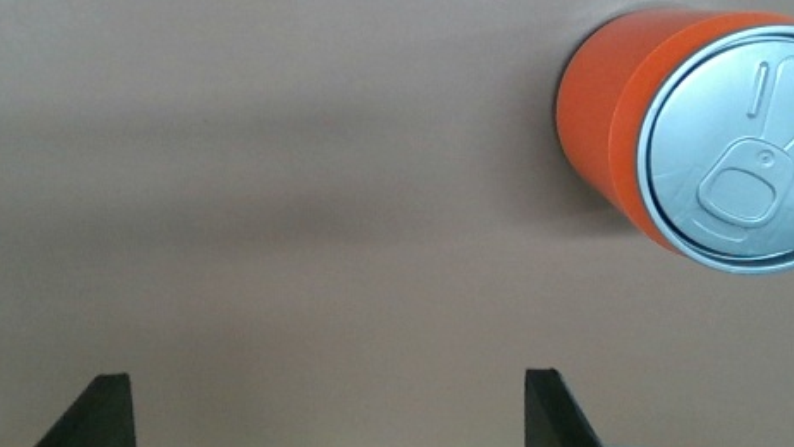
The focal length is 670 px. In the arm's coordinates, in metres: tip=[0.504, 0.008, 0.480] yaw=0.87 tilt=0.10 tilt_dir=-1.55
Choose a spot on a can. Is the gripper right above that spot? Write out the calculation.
Can: at (731, 145)
Spot straight below the gripper: (396, 107)
Gap right in the picture: about 0.223 m
Gap up in the picture: about 0.002 m
Picture right, in the arm's axes = (cos(yaw), sin(yaw)) = (cos(0.87), sin(0.87)) = (0.645, 0.764)
Picture up, in the arm's axes = (-sin(yaw), cos(yaw)) = (-0.764, 0.645)
Move = gap right * picture right + gap up * picture up = 0.223 * (0.645, 0.764) + 0.002 * (-0.764, 0.645) = (0.142, 0.172) m
New position = tip + move = (0.504, 0.008) + (0.142, 0.172) = (0.646, 0.180) m
Distance to move = sqrt(0.142^2 + 0.172^2) = 0.223 m
Lined up (within 0.02 m)? 0.223 >= 0.02, so no
